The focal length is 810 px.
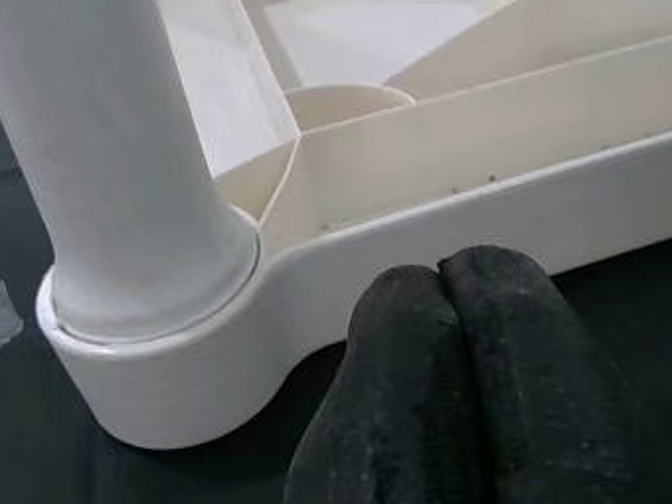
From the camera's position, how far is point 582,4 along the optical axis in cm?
25.3

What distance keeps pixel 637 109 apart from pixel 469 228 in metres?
0.060

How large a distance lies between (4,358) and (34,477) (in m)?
0.048

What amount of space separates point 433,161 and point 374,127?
0.76 inches

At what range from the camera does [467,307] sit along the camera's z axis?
0.080 m

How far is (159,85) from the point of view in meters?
0.156

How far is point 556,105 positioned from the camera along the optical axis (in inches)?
8.12

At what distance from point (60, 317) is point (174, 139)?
0.049m

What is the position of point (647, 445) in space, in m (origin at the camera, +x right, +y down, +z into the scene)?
(0.024, 0.015, 0.061)

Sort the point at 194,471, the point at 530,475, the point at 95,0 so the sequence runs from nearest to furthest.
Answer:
the point at 530,475 < the point at 95,0 < the point at 194,471

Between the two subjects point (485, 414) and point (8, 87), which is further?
point (8, 87)

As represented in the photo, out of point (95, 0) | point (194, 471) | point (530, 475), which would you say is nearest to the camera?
point (530, 475)

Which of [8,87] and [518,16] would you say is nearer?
[8,87]

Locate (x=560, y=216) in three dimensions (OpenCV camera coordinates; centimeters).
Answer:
(5.6, -0.9, 19.8)

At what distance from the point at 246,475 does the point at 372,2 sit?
26.0cm

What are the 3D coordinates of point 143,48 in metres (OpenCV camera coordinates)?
(-0.035, -0.037, 0.150)

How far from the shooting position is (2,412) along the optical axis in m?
0.226

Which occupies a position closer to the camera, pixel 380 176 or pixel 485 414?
pixel 485 414

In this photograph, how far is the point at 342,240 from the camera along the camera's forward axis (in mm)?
184

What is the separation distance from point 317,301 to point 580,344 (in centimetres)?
12.3

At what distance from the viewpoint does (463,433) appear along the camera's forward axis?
0.216 ft

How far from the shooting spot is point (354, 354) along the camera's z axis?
0.249 feet

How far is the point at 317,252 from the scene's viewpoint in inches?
7.28
